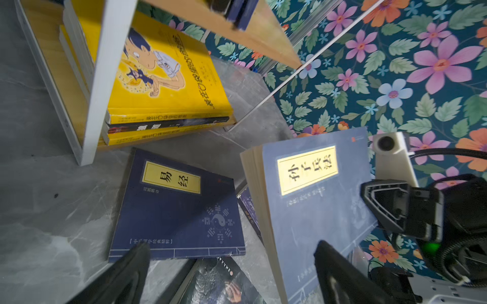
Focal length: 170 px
Told to pick the object farther left in the photo, which should the robot choose: the labelled navy book at pixel [307, 174] or the top yellow book at pixel [168, 86]? Format: JSON
Answer: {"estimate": "the top yellow book"}
In this photo, which way should my eyes move to go from the top yellow book at pixel [168, 86] to the labelled navy book at pixel [307, 174], right or left? Format: JSON
Answer: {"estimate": "right"}
